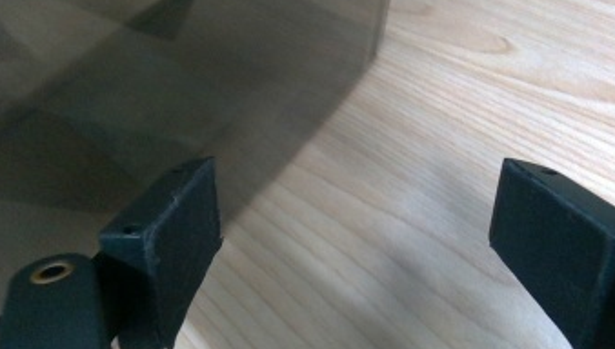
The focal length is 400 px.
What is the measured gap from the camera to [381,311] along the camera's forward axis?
12.4 cm

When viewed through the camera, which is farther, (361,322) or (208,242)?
(361,322)

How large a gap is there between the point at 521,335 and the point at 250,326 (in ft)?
0.270

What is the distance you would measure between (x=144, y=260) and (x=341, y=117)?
111mm

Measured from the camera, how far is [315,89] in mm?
171

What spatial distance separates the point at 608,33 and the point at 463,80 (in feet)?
0.232

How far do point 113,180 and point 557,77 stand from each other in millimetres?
186

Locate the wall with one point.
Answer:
[113, 57]

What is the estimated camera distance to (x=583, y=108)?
0.498ft

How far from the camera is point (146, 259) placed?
0.066m

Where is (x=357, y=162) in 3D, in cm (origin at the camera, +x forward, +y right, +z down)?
(15.1, 1.9, -0.5)

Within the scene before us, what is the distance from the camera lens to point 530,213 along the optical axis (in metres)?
0.085

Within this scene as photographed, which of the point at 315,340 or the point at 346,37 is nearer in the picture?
the point at 315,340

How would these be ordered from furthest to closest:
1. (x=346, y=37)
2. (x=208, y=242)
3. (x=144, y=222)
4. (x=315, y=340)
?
(x=346, y=37), (x=315, y=340), (x=208, y=242), (x=144, y=222)

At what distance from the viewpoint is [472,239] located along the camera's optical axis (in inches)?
5.20

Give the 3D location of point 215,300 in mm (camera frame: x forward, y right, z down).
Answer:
(132, -30, 42)

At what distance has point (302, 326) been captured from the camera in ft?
0.410

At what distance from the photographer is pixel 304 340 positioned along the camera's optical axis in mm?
123
